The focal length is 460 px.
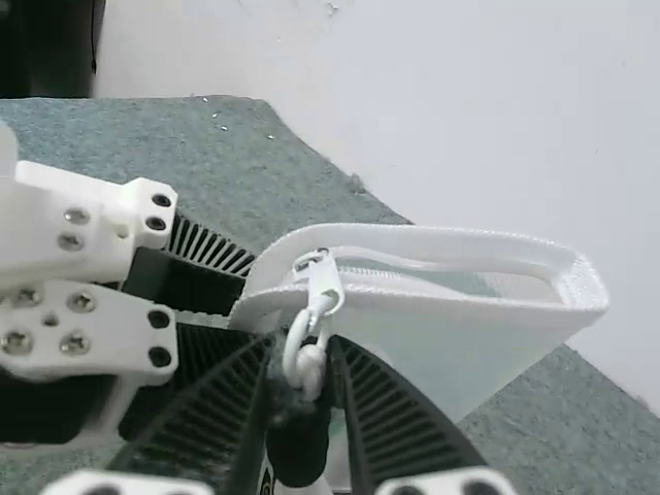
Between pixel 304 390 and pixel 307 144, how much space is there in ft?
1.789

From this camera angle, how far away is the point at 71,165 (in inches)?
17.57

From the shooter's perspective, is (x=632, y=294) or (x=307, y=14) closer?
(x=632, y=294)

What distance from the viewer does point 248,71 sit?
29.63 inches

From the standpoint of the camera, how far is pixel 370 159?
2.001 ft

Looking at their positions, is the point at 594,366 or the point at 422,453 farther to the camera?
the point at 594,366

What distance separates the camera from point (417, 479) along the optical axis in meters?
0.078

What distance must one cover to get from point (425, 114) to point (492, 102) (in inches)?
3.24

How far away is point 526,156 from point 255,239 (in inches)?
11.18

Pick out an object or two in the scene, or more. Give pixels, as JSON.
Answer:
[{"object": "slider", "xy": [321, 276]}]

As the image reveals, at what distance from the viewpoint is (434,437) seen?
0.286 ft

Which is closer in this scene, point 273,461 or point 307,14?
point 273,461

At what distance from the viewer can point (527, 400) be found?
391mm

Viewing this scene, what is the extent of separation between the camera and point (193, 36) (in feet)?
2.745

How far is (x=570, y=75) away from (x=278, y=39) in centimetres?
42.2

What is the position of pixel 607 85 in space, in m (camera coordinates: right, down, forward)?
(0.236, -0.143, 0.410)

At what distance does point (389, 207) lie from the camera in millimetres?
571

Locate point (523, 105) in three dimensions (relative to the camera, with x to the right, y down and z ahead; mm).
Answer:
(182, -141, 463)
